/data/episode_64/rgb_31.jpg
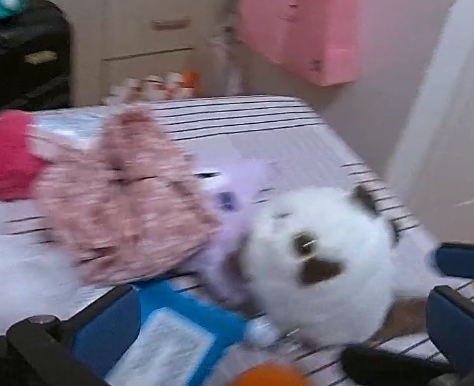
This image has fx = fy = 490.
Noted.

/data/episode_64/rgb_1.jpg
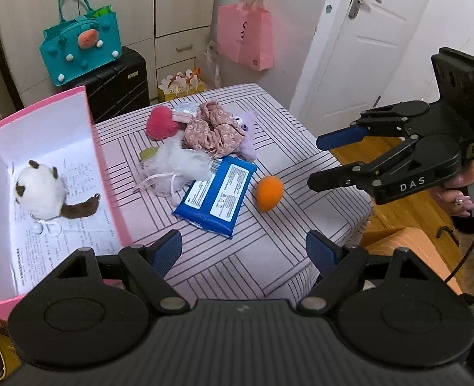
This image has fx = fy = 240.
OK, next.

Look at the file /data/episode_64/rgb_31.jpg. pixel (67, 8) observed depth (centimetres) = 99.7
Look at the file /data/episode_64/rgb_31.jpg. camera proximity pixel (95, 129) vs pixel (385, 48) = pixel (95, 129)
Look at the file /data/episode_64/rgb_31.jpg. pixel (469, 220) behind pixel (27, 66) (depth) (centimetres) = 37.5
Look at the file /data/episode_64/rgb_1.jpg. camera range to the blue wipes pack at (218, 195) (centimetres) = 33.2
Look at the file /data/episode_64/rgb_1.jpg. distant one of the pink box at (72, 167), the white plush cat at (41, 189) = pink box
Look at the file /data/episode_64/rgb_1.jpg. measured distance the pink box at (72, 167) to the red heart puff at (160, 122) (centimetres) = 17.0
